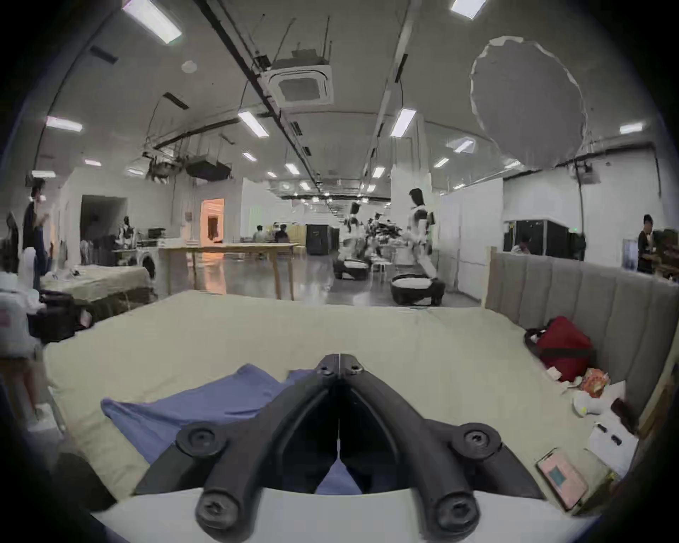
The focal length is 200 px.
| depth to the surface at column 475, row 193 | 247.1 centimetres. |
| depth to the surface at column 289, row 317 | 88.5 centimetres. |
| depth to the surface at column 302, row 328 | 78.1 centimetres. |
